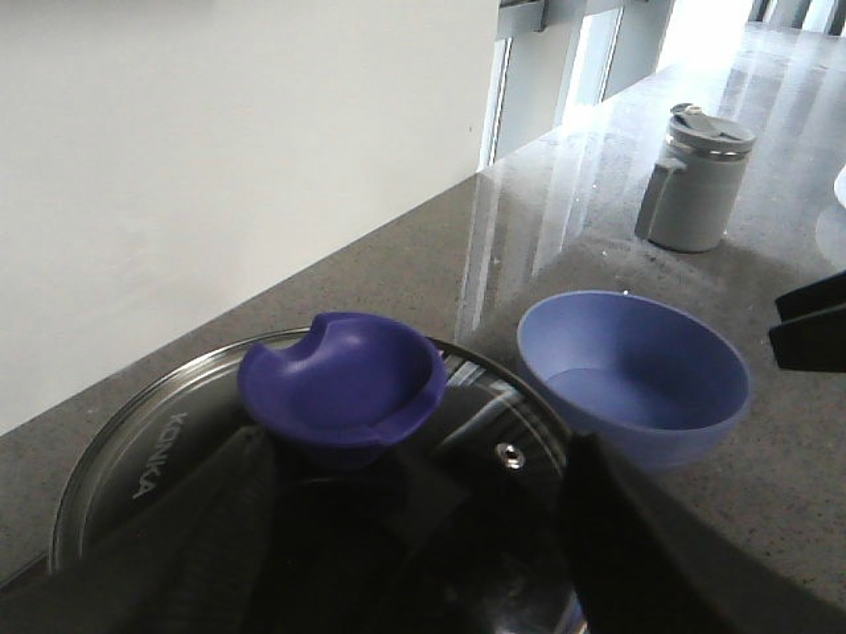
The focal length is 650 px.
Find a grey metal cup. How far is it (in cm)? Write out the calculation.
Location: (701, 165)
Edges: (672, 248), (715, 118)
Size in the image = sqrt((715 - 672)^2 + (248 - 118)^2) = 137 px
Physical size: about 13.8 cm
Depth = focal length * physical size / size in the image = 650 * 13.8 / 137 = 65.5 cm
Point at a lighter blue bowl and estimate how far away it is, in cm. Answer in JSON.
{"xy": [632, 370], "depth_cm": 48.9}
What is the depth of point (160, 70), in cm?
40.6
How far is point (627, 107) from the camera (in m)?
1.127
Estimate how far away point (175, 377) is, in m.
0.246
